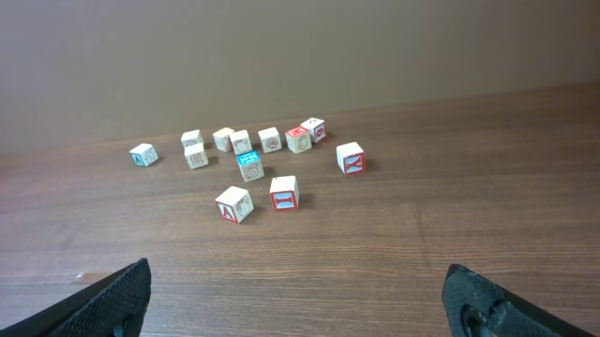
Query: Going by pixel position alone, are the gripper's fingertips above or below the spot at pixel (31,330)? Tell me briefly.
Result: The gripper's fingertips appear above the spot at pixel (31,330) in the photo.
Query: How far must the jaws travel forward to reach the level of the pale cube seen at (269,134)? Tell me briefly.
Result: It's 15.9 inches.
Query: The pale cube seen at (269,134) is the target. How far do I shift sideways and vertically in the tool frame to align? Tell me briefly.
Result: You'd move 1.9 inches to the left and 3.4 inches down.
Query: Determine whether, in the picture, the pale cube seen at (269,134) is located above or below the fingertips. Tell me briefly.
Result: The pale cube seen at (269,134) appears above the fingertips in the picture.
